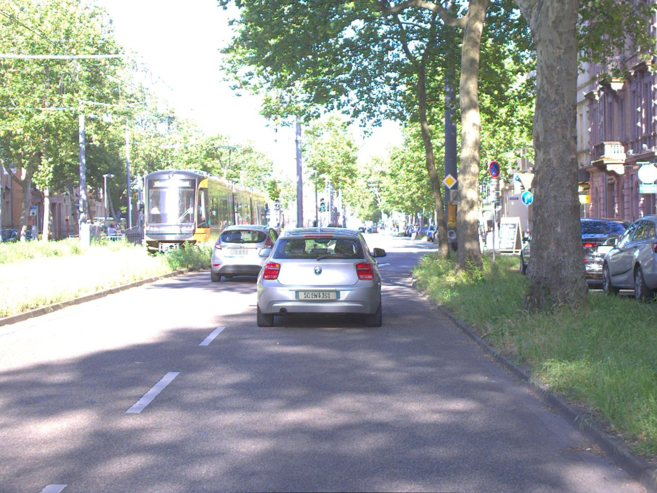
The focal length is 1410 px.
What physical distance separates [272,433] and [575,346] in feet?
14.6

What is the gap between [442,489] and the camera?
27.0ft

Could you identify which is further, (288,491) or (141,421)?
(141,421)

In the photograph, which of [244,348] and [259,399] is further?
[244,348]

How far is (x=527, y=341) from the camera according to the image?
1532cm

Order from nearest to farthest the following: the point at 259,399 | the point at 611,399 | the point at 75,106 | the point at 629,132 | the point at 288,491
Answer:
the point at 288,491
the point at 611,399
the point at 259,399
the point at 75,106
the point at 629,132

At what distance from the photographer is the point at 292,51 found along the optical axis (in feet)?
128

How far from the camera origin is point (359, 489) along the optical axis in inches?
322

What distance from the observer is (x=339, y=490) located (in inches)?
322

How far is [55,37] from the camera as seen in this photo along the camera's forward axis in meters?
61.7

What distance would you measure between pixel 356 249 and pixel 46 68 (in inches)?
1745

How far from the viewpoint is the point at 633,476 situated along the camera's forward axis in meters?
8.70

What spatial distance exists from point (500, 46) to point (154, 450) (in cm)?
2989

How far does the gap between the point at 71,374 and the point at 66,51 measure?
160 feet

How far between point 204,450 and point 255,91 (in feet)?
179

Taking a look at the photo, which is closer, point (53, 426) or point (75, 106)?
point (53, 426)

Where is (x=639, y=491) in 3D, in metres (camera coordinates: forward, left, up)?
(8.16, -1.80, -1.42)

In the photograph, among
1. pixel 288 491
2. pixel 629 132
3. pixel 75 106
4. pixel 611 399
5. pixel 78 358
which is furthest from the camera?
pixel 629 132

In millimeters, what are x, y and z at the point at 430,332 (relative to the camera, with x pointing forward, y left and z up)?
(19679, -1433, -1191)

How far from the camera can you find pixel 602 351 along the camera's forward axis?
13.1 m

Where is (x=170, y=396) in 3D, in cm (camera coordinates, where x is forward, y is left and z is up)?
(1241, 139, -131)

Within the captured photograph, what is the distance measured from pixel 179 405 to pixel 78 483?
3.45 metres

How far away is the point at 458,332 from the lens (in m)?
19.6
